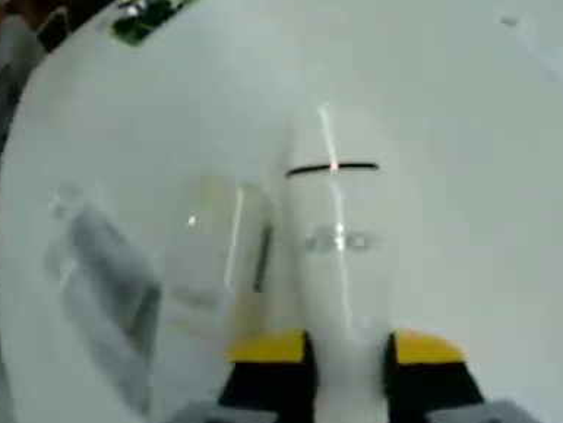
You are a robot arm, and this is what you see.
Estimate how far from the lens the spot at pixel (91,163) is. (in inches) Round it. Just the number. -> 9
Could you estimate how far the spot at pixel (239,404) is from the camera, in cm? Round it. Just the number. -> 7
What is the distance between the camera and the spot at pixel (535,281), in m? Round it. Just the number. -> 0.11
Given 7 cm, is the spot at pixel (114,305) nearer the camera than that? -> no
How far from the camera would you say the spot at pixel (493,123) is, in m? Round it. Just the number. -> 0.15
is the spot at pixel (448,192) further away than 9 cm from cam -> yes
